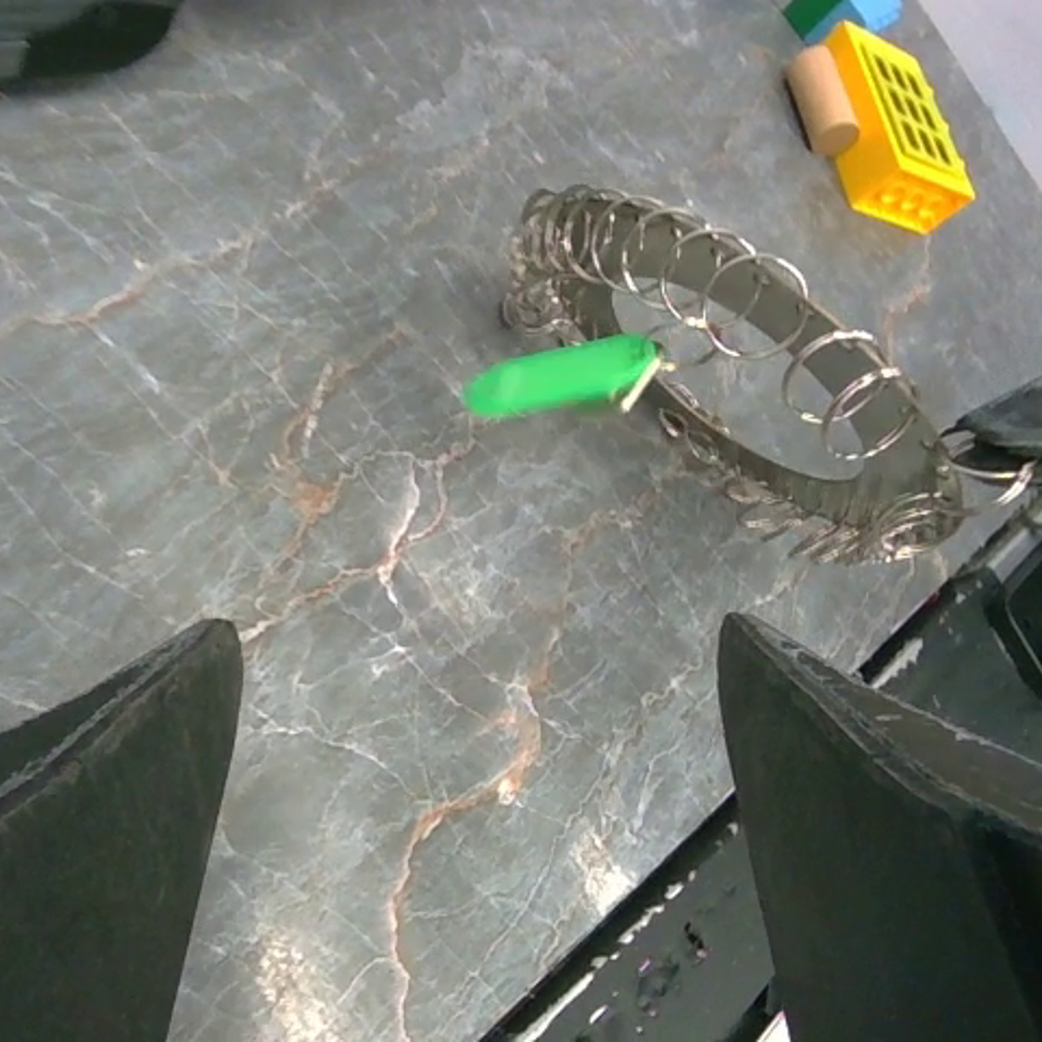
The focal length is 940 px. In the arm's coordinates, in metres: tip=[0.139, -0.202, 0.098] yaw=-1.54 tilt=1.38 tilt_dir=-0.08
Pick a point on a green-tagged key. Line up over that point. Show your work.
Green-tagged key: at (565, 378)
Where the gripper would land: (278, 756)
Gap right in the image ≈ 0.040 m
Gap up in the image ≈ 0.082 m
Image right, in the arm's axes = (cos(yaw), sin(yaw)) = (cos(-1.54), sin(-1.54)) = (0.031, -1.000)
Image up, in the arm's axes = (-sin(yaw), cos(yaw)) = (1.000, 0.031)
Move = gap right × image right + gap up × image up = 0.040 × (0.031, -1.000) + 0.082 × (1.000, 0.031) = (0.083, -0.037) m
New position = tip + move = (0.139, -0.202) + (0.083, -0.037) = (0.222, -0.239) m
Distance to move = √(0.083² + (-0.037)²) = 0.091 m
Lined up before moving (within 0.02 m)? 0.091 ≥ 0.02, so no
